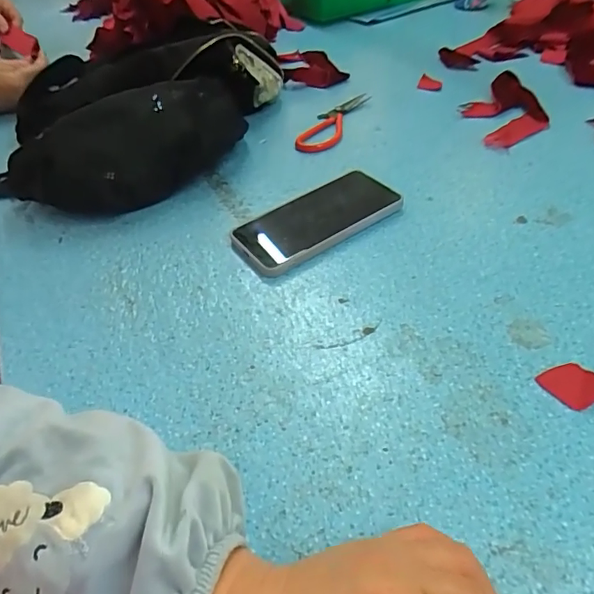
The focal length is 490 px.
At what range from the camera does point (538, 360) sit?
0.354 meters

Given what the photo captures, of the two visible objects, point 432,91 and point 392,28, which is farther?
point 392,28

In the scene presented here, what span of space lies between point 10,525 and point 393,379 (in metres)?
0.238

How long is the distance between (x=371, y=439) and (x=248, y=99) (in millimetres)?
473

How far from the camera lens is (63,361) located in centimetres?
39.0

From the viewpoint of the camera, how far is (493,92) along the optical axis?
623 mm

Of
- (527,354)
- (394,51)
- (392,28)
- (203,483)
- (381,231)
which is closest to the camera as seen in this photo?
(203,483)

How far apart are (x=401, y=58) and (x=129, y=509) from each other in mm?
730

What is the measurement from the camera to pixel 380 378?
1.161 feet

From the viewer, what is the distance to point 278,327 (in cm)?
39.6

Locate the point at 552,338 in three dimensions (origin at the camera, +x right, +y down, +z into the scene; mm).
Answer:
(189, 31, 366)

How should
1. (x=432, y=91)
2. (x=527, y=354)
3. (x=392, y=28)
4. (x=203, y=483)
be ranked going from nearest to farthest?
1. (x=203, y=483)
2. (x=527, y=354)
3. (x=432, y=91)
4. (x=392, y=28)

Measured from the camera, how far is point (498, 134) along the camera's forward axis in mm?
568

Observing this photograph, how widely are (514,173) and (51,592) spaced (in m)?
0.524

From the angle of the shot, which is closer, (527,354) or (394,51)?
(527,354)

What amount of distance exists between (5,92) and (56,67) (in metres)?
0.133

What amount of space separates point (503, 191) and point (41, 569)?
0.481 m

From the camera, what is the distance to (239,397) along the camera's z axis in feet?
1.158

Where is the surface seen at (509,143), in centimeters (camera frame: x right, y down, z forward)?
(24.4, -17.6, 55.7)

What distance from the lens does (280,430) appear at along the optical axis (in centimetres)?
33.2

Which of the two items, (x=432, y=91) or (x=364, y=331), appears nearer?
(x=364, y=331)

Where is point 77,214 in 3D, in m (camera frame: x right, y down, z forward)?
(-0.237, -0.089, 0.528)

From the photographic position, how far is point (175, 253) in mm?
470
